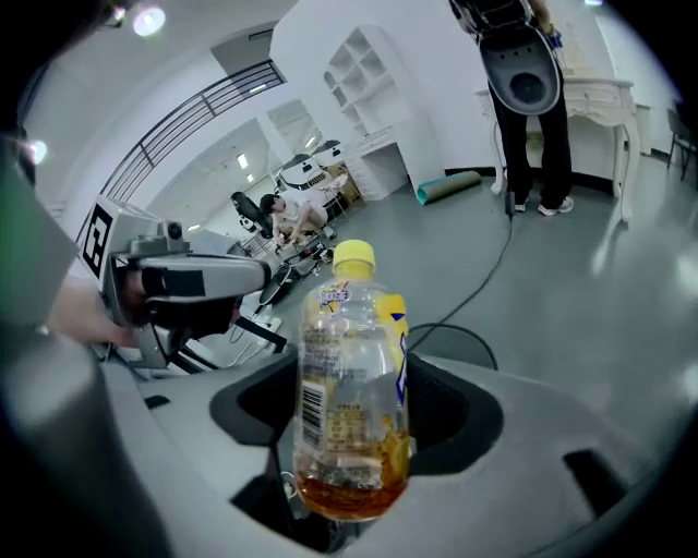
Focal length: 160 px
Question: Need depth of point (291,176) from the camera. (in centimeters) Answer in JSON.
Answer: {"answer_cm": 207.1}

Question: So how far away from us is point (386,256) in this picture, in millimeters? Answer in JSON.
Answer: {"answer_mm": 1083}

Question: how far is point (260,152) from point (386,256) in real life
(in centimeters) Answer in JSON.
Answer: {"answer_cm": 535.9}

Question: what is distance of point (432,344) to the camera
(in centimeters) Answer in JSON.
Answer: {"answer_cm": 54.8}

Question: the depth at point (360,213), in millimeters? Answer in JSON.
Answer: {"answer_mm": 2009}

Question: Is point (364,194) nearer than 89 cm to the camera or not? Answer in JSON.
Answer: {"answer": false}

